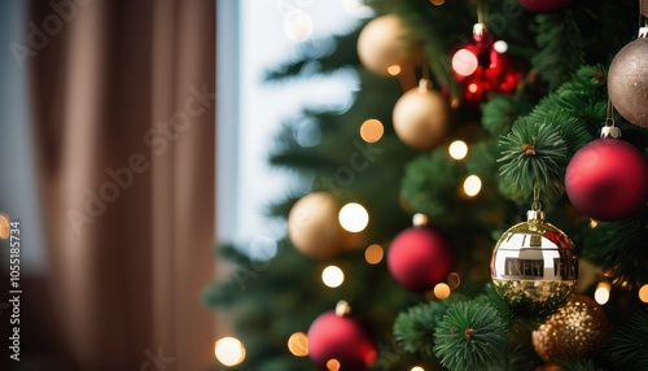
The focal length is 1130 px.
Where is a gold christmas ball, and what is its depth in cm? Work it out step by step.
Location: (534, 266)
Edges: (533, 212), (535, 314)
Size in the image = sqrt((535 - 533)^2 + (314 - 212)^2) = 102 px
Physical size ≈ 6.9 cm
Distance = focal length * physical size / size in the image = 1130 * 6.9 / 102 = 76.4 cm
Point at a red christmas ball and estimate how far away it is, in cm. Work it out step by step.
Location: (484, 68)
Edges: (464, 43), (504, 92)
Size in the image = sqrt((504 - 464)^2 + (92 - 43)^2) = 63 px
Physical size ≈ 5.2 cm
Distance = focal length * physical size / size in the image = 1130 * 5.2 / 63 = 93.3 cm
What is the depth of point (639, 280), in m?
0.837
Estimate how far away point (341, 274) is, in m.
1.056
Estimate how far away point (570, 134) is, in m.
0.769
